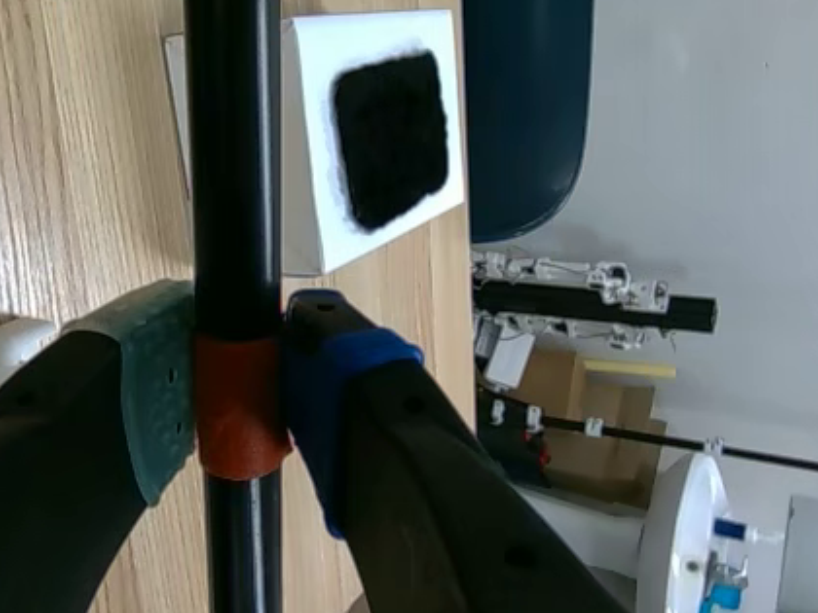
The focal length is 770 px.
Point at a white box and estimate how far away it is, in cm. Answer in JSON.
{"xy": [322, 45], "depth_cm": 33.0}
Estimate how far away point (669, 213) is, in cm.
173.7
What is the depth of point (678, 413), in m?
2.138
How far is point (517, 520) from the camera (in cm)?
7.0
